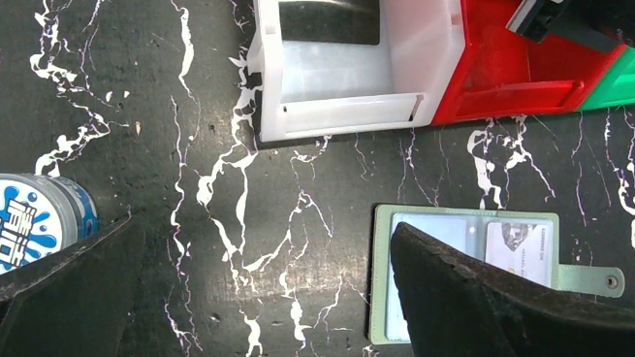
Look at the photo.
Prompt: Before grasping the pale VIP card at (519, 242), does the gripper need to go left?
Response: Nope

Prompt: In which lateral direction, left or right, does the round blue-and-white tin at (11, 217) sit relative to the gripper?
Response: Left, as far as I can tell.

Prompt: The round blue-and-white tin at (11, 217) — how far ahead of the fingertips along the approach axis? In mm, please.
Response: That'd be 38 mm.

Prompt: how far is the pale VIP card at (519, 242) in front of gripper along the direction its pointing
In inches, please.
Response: Roughly 3.5 in.

